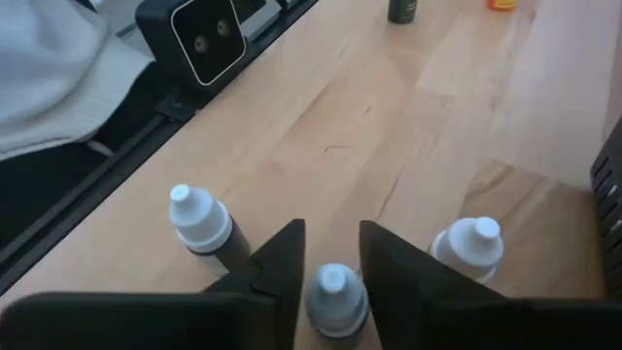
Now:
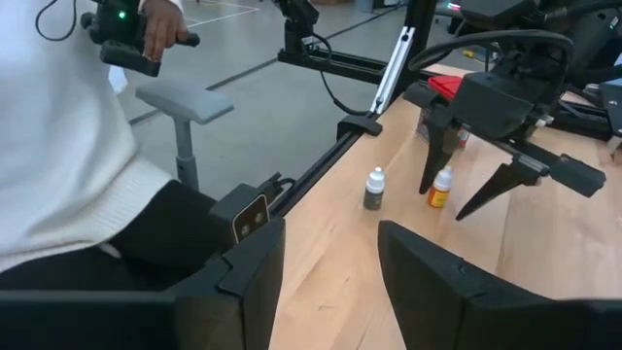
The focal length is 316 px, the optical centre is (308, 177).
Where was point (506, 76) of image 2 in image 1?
moved
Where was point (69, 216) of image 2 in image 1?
[34, 109]
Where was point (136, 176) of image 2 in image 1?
[110, 63]
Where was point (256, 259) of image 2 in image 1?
on the gripper
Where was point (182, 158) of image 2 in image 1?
hidden
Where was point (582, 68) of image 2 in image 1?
moved
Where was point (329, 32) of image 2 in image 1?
out of view
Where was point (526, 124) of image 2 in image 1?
moved
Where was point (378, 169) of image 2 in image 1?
out of view
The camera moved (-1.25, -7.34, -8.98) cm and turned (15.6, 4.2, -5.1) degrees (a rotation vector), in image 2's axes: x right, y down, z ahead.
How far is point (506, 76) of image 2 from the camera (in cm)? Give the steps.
Same point in image 1: it moved, so can't triangulate
Depth ≈ 26.1 cm
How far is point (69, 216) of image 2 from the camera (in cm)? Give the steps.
Same point in image 1: (34, 109)
Lens distortion: small
With the camera's turn undone = (34, 109) rotated by (-15.6, -4.2, 5.1) degrees = (4, 169)
Disparity in x = 4 − 69 = -65 px
Pixels from centre = 4 − 308 = -304 px
Depth = (focal length × move right − pixels from centre × move ahead) ÷ disparity = (316 × (-1.25) − (-304) × (-8.98)) ÷ (-65) = (-395 − 2729.92) ÷ (-65) = -3124.92 ÷ (-65) = 48.1 cm
